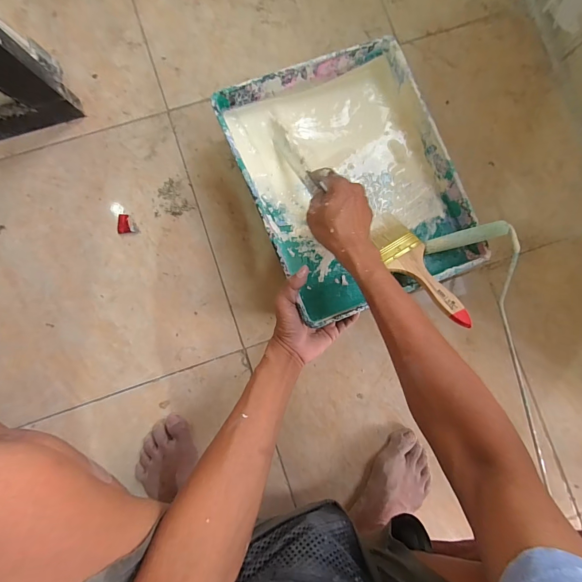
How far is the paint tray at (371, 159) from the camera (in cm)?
45.8
